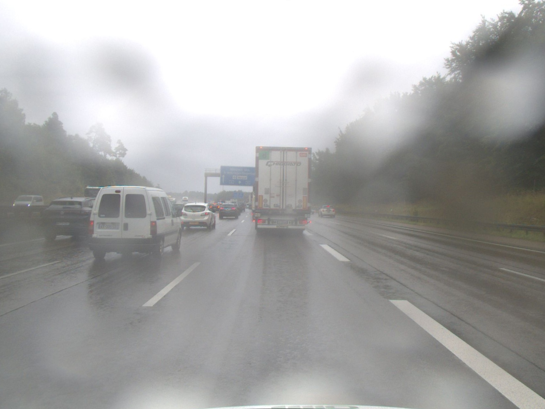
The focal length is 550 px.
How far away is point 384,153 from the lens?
7684 cm

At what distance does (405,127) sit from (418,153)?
6637 millimetres

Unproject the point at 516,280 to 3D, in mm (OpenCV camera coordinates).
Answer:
(5101, 1513, 11375)

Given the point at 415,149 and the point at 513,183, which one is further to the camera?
the point at 415,149

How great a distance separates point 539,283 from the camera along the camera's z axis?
434 inches

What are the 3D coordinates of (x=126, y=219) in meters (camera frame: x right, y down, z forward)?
(-3.66, 0.36, 13.87)

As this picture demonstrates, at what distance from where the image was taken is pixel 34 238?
2334cm

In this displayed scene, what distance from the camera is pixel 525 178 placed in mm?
45670

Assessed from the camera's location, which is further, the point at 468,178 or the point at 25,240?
the point at 468,178

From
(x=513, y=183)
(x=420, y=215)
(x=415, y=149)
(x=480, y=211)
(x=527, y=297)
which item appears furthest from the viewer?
(x=415, y=149)

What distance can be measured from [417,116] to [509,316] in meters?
67.8

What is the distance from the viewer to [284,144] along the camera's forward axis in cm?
2527

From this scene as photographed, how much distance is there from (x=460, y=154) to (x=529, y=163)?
1504 cm

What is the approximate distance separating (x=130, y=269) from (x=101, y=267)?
2.31 ft

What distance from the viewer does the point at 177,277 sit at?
11426mm

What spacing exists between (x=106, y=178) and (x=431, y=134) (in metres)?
61.6

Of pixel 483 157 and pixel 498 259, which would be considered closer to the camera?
pixel 498 259

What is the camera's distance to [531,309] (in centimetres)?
822

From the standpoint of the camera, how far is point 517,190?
46.0 metres

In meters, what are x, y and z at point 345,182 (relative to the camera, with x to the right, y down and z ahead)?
(3.34, -0.97, 25.13)

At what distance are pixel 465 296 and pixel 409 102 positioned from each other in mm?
67795

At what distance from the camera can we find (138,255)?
45.3 feet

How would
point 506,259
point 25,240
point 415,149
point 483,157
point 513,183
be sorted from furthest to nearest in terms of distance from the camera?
point 415,149, point 483,157, point 513,183, point 25,240, point 506,259
